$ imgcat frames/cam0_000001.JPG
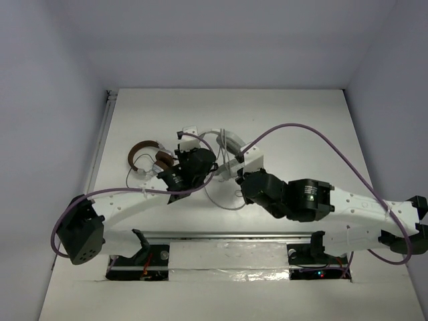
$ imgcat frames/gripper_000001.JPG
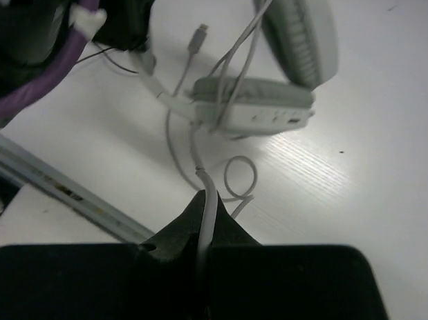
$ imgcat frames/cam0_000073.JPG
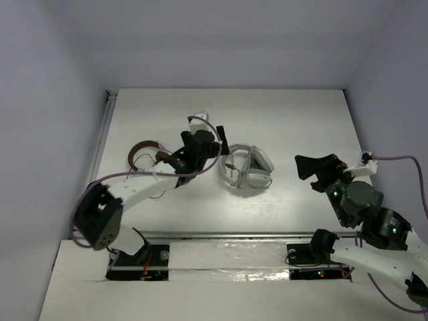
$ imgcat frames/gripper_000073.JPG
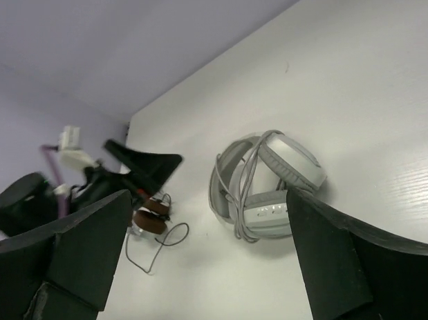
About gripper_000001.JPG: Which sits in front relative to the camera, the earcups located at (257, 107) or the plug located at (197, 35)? the earcups
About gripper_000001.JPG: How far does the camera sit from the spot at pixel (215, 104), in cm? 26.0 cm
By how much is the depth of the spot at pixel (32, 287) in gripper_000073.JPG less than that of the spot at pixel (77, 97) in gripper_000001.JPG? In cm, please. 33.8 cm
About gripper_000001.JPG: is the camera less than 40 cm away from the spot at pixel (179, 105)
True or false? true
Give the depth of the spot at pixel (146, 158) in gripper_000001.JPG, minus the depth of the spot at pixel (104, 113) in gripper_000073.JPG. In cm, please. -63.3 cm
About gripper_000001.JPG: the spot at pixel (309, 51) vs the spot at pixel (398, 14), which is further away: the spot at pixel (398, 14)
